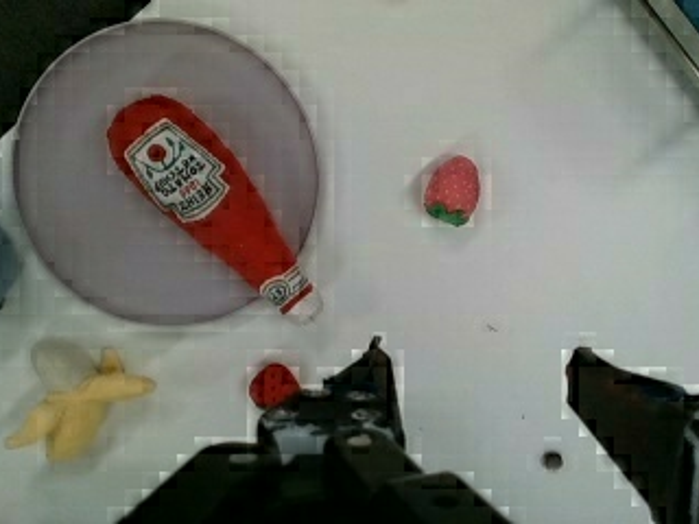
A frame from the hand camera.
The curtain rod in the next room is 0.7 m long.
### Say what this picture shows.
It shows a gripper over a white surface with toy food items and a round plate.

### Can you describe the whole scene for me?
A soft-looking ketchup bottle rests on a round grey plate on a white surface. A toy strawberry lies to the right of the plate, and a partly peeled toy banana and a small red object are below it. The dark jaws of a gripper reach in from the bottom of the view.

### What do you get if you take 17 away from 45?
Taking 17 away from 45 leaves 28.

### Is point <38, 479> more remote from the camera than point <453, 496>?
yes

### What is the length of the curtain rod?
0.7 m

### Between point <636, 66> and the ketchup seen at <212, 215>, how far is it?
about 0.361 m

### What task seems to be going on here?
The gripper seems to be picking up or sorting toy food around a plate.

